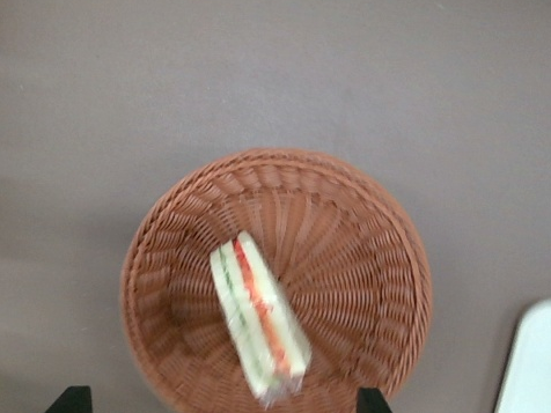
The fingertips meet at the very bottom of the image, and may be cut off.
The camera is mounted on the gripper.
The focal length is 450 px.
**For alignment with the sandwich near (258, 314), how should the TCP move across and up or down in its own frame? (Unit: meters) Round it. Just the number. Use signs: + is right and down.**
0.01, 0.04

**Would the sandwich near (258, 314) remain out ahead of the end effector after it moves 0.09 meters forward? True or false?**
True.

